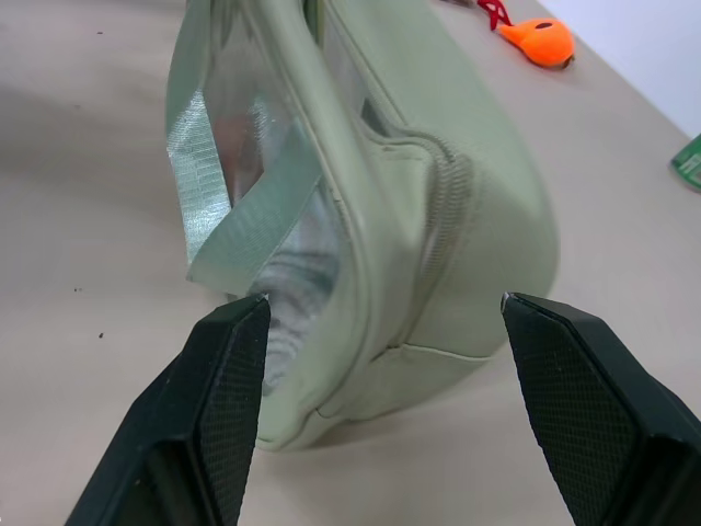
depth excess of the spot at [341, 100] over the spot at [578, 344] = 45 millimetres
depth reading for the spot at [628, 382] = 65 millimetres
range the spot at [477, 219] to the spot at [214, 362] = 81 millimetres
